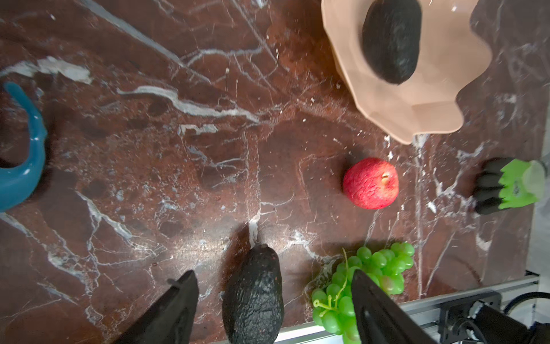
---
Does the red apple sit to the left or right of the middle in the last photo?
right
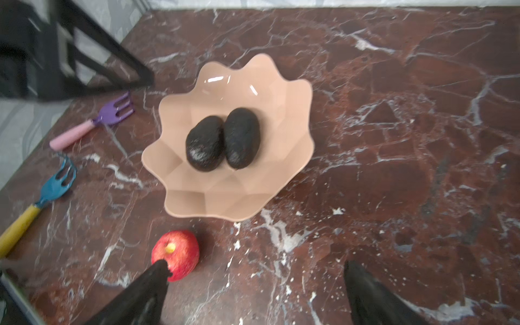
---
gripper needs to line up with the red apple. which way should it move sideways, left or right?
left
